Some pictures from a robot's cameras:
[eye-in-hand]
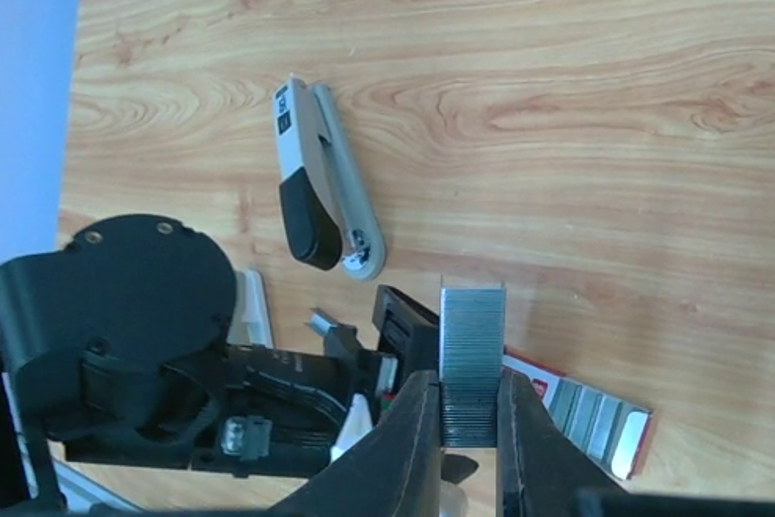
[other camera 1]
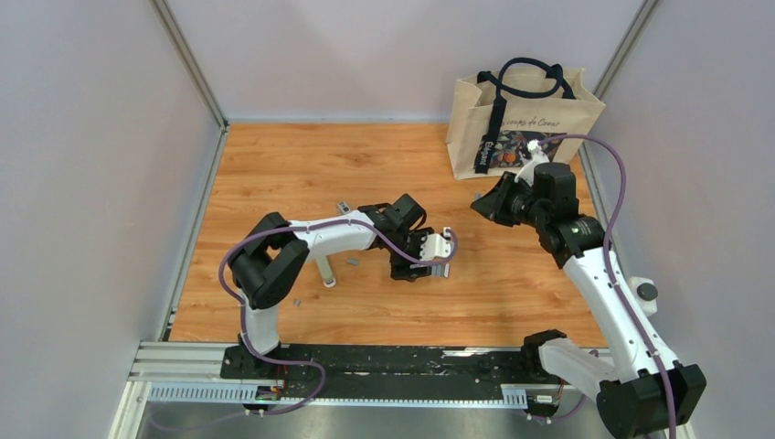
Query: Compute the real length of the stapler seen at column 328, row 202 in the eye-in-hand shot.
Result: Looks like 0.142 m.
